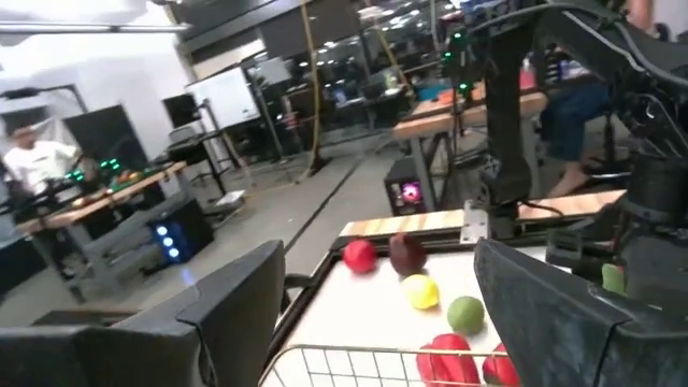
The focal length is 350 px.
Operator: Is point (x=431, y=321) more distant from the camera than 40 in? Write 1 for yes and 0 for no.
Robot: 0
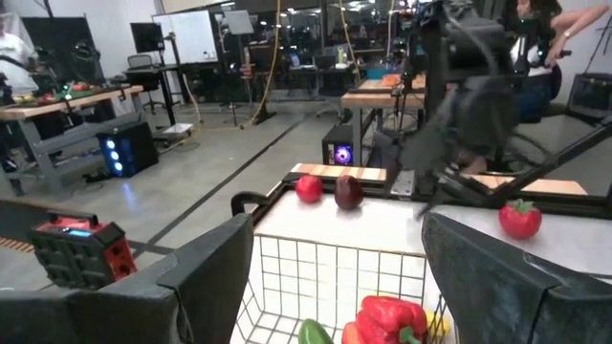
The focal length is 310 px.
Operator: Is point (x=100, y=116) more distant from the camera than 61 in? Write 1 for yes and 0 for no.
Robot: 1
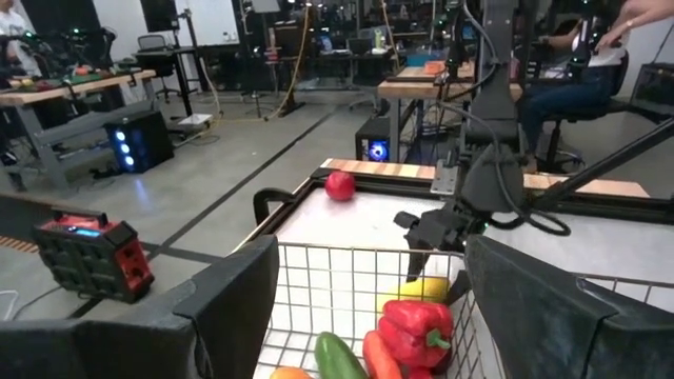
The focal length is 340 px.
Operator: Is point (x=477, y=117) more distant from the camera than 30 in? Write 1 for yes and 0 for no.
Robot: 0
